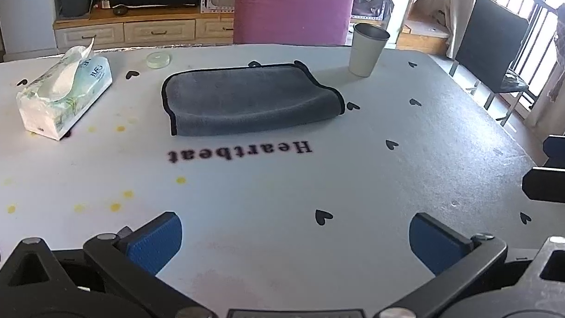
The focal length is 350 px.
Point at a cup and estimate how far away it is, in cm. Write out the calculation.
Location: (366, 49)
Opposite edges: (351, 43), (379, 56)
Size in the image = sqrt((379 - 351)**2 + (56 - 43)**2) = 31 px
True size ~ 6.5 cm
Distance = focal length * true size / size in the image = 350 * 6.5 / 31 = 73.4 cm
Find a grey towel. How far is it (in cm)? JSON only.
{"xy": [249, 100], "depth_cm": 59.2}
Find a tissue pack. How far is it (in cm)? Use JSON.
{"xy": [64, 93], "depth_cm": 44.7}
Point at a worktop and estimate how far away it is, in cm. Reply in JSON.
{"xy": [249, 191], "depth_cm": 45.6}
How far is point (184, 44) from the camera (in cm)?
216.6
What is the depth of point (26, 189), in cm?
37.0
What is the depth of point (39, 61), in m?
0.599
